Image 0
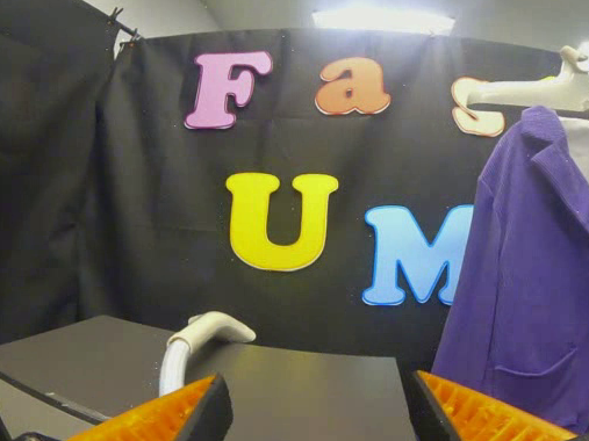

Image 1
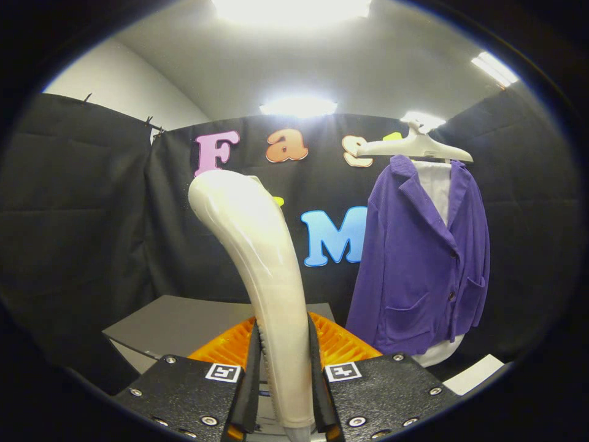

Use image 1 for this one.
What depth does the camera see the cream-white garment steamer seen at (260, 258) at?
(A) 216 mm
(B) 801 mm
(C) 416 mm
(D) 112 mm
(D)
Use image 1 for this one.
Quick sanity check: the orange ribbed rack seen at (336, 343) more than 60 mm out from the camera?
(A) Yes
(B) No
(A)
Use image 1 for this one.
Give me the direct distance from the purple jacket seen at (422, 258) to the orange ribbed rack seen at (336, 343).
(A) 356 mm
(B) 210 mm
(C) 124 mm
(A)
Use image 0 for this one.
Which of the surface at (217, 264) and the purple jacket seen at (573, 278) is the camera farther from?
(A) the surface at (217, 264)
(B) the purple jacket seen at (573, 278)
(A)
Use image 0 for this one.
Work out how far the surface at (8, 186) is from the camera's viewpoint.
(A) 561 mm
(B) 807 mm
(B)
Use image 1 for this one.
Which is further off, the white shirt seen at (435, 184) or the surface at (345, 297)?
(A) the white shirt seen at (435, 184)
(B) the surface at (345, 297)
(B)
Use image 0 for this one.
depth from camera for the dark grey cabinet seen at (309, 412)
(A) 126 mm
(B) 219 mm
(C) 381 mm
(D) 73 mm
(C)
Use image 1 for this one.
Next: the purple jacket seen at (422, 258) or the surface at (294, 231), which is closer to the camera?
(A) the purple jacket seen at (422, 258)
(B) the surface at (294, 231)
(A)
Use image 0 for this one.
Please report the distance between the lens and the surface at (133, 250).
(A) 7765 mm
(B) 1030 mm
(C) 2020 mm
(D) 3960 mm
(B)
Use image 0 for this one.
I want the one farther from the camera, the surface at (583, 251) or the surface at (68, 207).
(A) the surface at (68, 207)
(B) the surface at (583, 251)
(A)
